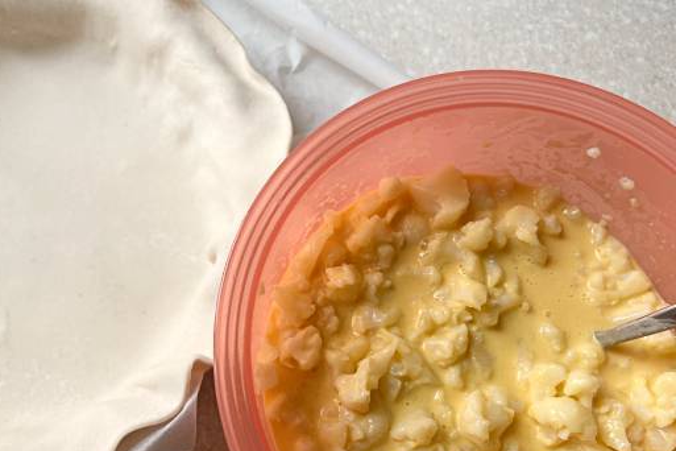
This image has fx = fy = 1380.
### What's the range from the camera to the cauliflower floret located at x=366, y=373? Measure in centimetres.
59.7 centimetres.

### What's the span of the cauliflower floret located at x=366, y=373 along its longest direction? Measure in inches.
1.5 inches.

